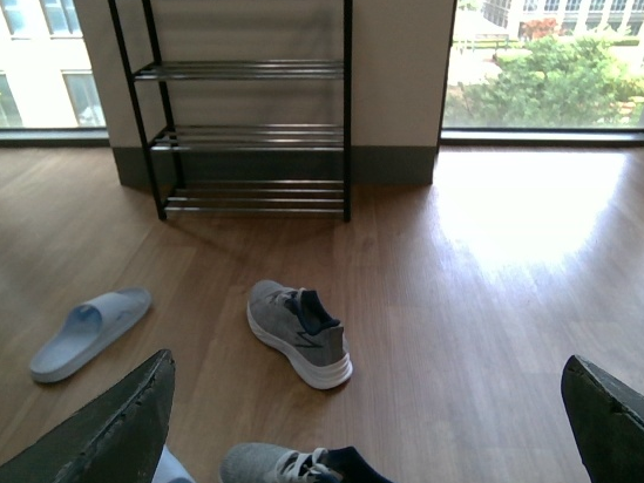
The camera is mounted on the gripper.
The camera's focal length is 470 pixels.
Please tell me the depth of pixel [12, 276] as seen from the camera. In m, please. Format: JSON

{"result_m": 1.010}

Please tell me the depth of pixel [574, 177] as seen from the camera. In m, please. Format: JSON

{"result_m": 1.468}

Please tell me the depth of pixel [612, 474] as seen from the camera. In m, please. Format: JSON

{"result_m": 0.080}

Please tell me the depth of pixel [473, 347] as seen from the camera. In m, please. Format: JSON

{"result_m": 0.810}

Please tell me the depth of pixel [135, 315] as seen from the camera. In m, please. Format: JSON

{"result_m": 0.878}

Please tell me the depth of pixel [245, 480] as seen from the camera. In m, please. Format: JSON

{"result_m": 0.551}

